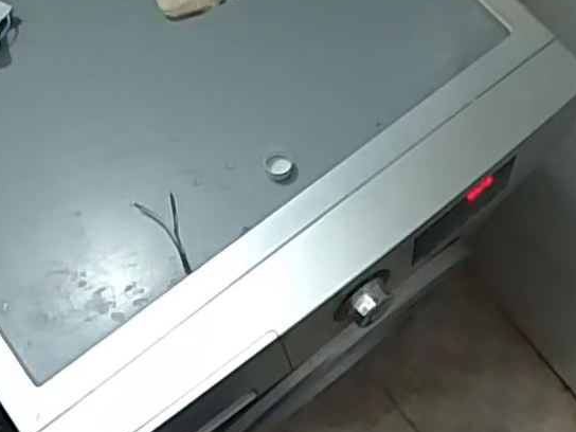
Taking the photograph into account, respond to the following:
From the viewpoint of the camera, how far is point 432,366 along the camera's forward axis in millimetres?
1363

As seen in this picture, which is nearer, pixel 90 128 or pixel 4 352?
pixel 4 352

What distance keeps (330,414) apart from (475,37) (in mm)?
865

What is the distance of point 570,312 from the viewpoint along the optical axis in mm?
1162

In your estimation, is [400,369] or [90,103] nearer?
[90,103]

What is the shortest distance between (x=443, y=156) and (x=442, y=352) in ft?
2.719

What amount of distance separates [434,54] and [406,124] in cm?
7.9

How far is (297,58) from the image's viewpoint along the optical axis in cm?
65.2

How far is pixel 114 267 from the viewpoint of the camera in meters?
0.580

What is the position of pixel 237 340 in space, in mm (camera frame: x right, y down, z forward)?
(-54, 135, 732)

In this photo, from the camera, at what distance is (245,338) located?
730 mm

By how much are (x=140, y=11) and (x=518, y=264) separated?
0.800 meters

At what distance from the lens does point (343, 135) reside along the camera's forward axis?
0.630m

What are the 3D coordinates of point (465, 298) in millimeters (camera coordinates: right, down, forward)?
(355, 164, 1370)

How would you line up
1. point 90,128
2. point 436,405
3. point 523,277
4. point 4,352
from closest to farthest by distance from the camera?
point 4,352
point 90,128
point 523,277
point 436,405

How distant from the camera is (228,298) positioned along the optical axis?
0.733 meters

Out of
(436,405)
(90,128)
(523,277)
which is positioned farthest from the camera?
(436,405)

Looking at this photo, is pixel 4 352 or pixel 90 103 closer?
pixel 4 352

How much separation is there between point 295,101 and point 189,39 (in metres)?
0.120

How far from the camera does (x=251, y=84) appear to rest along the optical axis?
643 millimetres

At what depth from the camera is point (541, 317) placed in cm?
124.5

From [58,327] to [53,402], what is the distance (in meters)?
0.061

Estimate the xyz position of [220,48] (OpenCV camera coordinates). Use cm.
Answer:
(-6.5, -16.1, 65.3)
